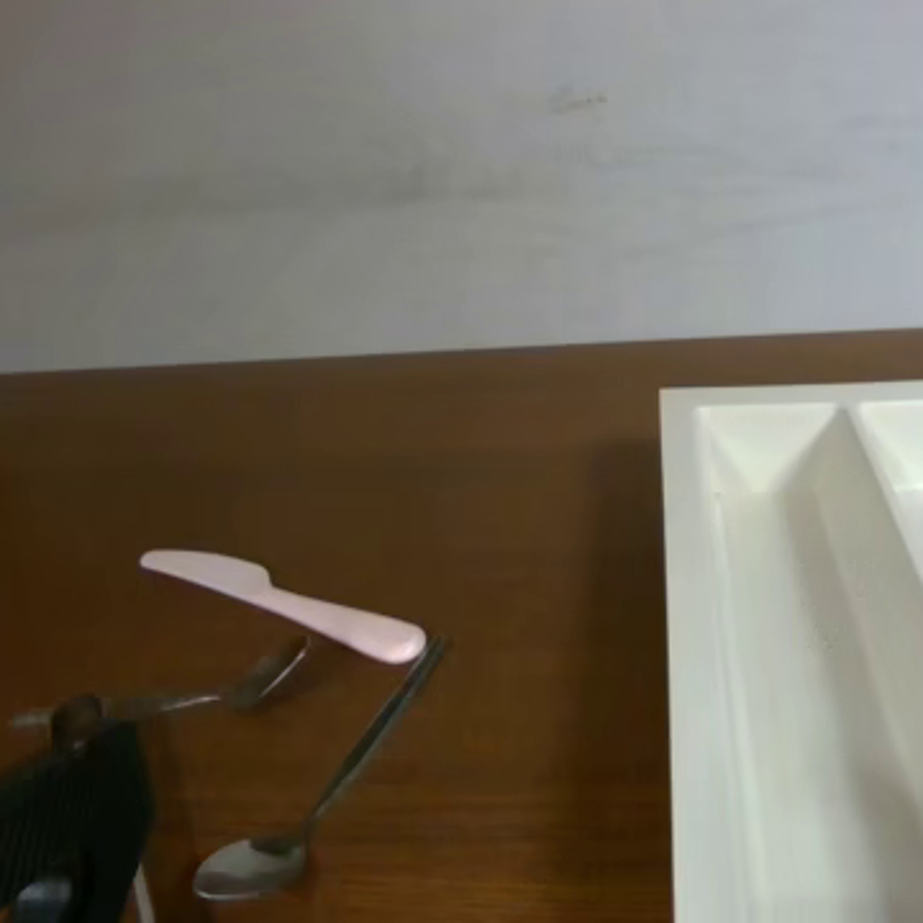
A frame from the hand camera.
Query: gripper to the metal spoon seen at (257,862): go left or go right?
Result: Left.
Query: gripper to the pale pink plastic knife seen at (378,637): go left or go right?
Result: Left.
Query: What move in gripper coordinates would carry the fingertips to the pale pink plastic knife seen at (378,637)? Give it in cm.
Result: You'd move 7.4cm to the left, 15.4cm down and 22.0cm forward.
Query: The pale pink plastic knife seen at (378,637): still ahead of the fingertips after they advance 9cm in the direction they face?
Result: yes
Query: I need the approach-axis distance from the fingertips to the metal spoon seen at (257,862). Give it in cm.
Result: Around 11.3cm to go.
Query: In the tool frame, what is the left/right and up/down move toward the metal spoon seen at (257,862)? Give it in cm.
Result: The in-plane displacement from the gripper axis to the metal spoon seen at (257,862) amounts to 9.4cm to the left and 16.3cm down.
